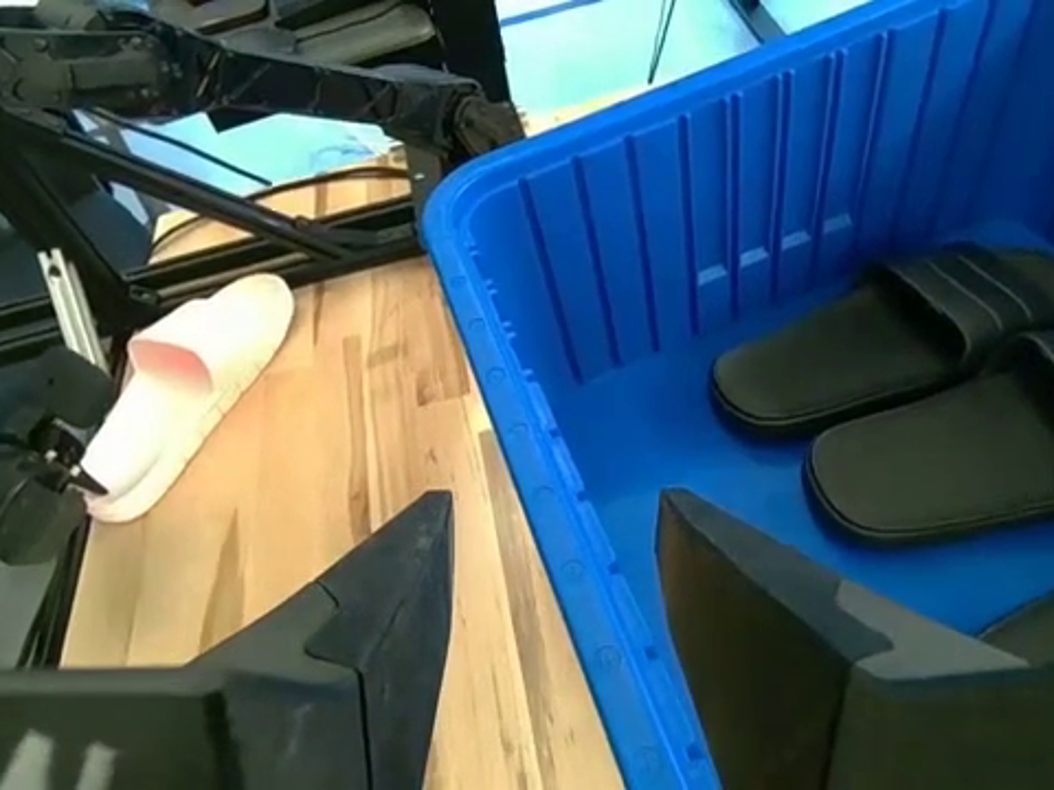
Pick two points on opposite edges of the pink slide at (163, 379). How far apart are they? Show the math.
Actual size: about 9.7 cm
Opposite edges: (128, 351), (217, 422)
Size in pixels = sqrt((217 - 128)^2 + (422 - 351)^2) = 114 px
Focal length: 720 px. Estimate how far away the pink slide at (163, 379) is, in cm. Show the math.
Depth = focal length * actual size / size in pixels = 720 * 9.7 / 114 = 61.3 cm
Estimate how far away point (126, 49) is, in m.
0.362
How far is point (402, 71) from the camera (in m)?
0.524
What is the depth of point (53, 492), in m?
0.413
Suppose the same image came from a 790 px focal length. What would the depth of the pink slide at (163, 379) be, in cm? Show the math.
Depth = focal length * actual size / size in pixels = 790 * 9.7 / 114 = 67.2 cm
